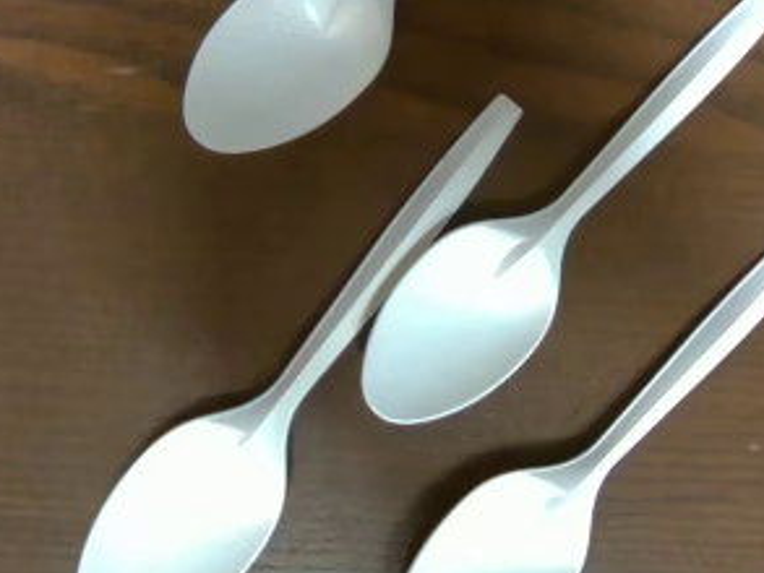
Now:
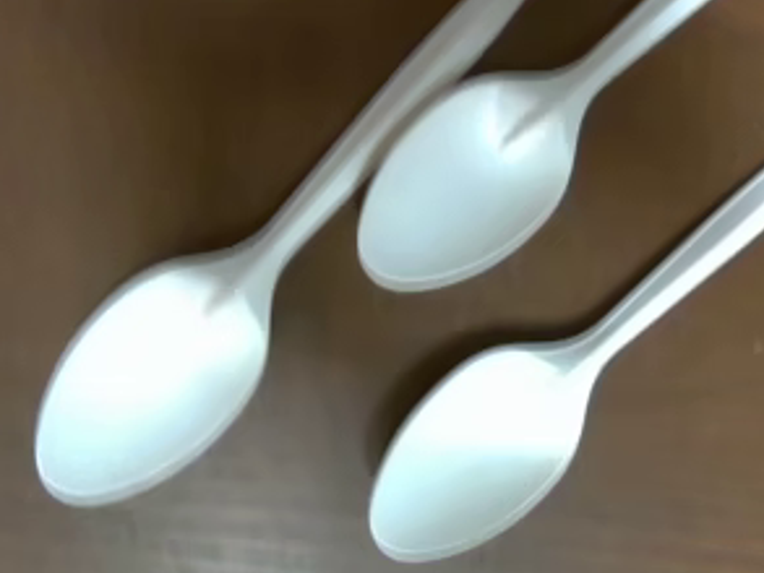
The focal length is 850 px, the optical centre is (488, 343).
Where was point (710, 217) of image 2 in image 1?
[694, 328]
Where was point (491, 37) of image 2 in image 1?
[473, 184]
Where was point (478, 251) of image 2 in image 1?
[476, 383]
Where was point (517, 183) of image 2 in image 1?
[507, 315]
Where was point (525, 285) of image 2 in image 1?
[524, 407]
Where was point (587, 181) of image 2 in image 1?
[574, 306]
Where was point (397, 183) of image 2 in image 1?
[395, 326]
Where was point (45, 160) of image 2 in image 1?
[75, 331]
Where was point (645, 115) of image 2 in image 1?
[623, 240]
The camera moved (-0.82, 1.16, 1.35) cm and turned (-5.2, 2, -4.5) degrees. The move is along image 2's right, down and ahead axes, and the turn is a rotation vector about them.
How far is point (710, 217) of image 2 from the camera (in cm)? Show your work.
In image 1: (694, 328)
Lens distortion: small
With the camera's turn undone = (694, 328) rotated by (5.2, -2, 4.5) degrees = (667, 266)
Shift in y = 266 − 217 = 49 px
Pixels from centre = 266 − 343 = -77 px
Depth = (focal length × move down − pixels from centre × move ahead) / shift = (850 × 1.16 − (-77) × 1.35) / 49 = (986 − (-103.95)) / 49 = 1089.95 / 49 = 22.2 cm
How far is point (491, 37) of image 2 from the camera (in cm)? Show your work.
In image 1: (473, 184)
Lens distortion: small
With the camera's turn undone = (473, 184) rotated by (5.2, -2, 4.5) degrees = (459, 101)
Shift in y = 101 − 37 = 64 px
Pixels from centre = 101 − 343 = -242 px
Depth = (focal length × move down − pixels from centre × move ahead) / shift = (850 × 1.16 − (-242) × 1.35) / 64 = (986 − (-326.7)) / 64 = 1312.7 / 64 = 20.5 cm
